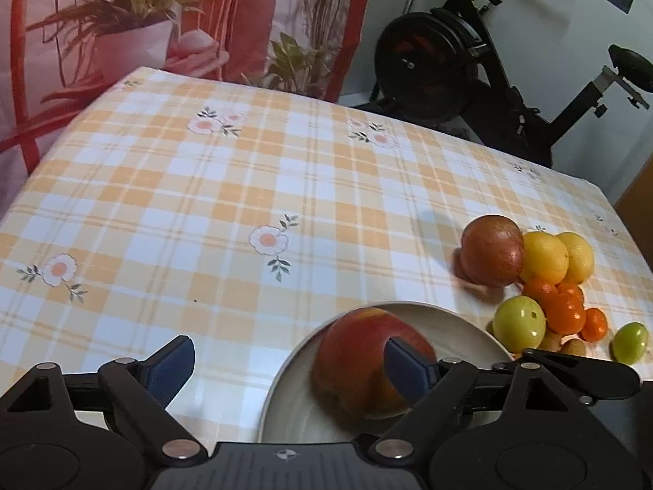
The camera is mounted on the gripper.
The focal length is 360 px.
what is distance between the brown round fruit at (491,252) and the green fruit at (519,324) 2.5 inches
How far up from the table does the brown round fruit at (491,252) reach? 2.3 inches
